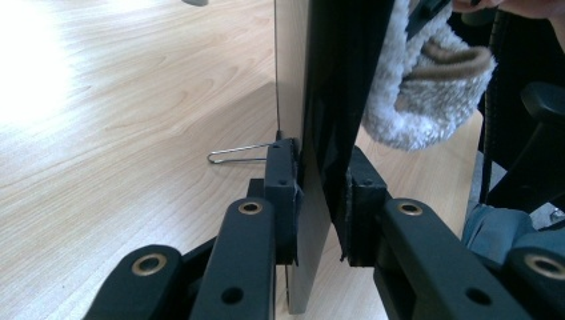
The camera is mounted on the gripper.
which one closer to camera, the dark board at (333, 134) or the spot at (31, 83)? dark board at (333, 134)
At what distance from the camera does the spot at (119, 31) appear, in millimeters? 363
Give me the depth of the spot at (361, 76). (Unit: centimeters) 6.2
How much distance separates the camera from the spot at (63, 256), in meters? 0.199
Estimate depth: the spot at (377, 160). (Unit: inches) 14.5
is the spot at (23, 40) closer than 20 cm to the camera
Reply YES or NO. NO.
